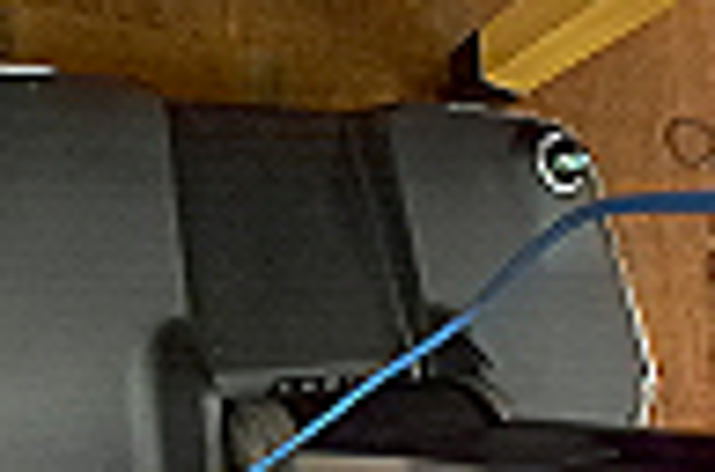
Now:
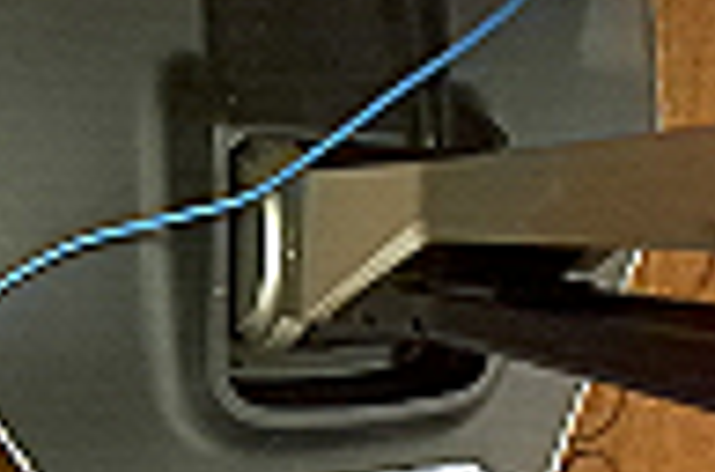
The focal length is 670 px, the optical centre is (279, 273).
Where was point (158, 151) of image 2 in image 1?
[150, 420]
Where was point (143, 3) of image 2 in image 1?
[127, 282]
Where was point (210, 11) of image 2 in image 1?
[190, 275]
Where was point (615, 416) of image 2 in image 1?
out of view
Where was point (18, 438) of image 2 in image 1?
out of view
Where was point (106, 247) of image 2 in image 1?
out of view
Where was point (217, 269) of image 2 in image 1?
out of view
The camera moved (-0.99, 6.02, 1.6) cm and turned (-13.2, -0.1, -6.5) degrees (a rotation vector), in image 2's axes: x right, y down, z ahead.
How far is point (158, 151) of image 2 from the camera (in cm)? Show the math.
Same point in image 1: (150, 420)
Lens distortion: small
Corrected for the turn = (150, 420) rotated by (13.2, 0.1, 6.5) degrees = (147, 249)
Parallax in y = 249 - 151 = 98 px
Pixels from centre = 249 - 273 = -24 px
Depth = (focal length × move down - pixels from centre × move ahead) / parallax = (670 × 6.02 - (-24) × 1.6) / 98 = (4033.4 - (-38.4)) / 98 = 4071.8 / 98 = 41.5 cm
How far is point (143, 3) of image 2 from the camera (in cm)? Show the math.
Same point in image 1: (127, 282)
Lens distortion: small
Corrected for the turn = (127, 282) rotated by (13.2, 0.1, 6.5) degrees = (133, 108)
Parallax in y = 108 - 3 = 105 px
Pixels from centre = 108 - 273 = -165 px
Depth = (focal length × move down - pixels from centre × move ahead) / parallax = (670 × 6.02 - (-165) × 1.6) / 105 = (4033.4 - (-264)) / 105 = 4297.4 / 105 = 40.9 cm
